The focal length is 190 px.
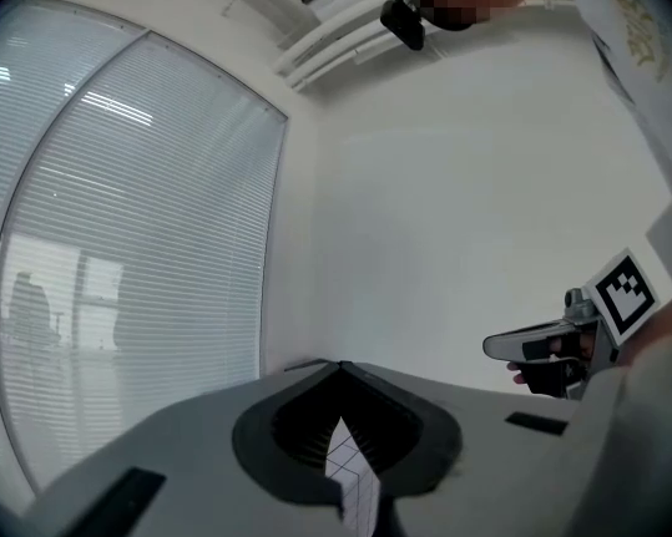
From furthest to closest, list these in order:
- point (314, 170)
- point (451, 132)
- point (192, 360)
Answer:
point (314, 170), point (451, 132), point (192, 360)

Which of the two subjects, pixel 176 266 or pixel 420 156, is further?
pixel 420 156

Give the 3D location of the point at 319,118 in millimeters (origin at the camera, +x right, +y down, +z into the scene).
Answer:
(-134, -1263, 1348)

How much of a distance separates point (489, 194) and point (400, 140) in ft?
1.801

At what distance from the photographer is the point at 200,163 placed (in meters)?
0.653

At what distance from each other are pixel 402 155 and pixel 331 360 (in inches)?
43.92

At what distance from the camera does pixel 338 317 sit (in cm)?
91.3

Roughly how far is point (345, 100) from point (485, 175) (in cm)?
125.9

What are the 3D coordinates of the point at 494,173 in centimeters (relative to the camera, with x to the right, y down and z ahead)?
(65.2, -39.6, 59.7)

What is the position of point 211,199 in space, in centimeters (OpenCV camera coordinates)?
(-53.1, -29.7, 69.5)

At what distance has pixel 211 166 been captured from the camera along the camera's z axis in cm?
69.4

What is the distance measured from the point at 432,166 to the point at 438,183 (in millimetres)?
105

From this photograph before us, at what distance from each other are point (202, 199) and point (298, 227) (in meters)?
0.519

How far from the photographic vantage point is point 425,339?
65.7 cm

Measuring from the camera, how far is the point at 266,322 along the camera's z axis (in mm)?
818

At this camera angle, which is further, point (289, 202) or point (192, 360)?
point (289, 202)

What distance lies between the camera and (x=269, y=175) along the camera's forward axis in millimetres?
941

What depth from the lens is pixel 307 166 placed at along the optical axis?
1.170 meters

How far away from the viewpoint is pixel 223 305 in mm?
699

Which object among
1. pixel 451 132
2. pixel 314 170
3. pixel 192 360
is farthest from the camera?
pixel 314 170

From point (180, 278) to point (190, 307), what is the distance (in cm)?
11.4

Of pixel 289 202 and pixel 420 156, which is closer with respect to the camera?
pixel 420 156

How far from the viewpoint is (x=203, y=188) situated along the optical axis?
669 millimetres
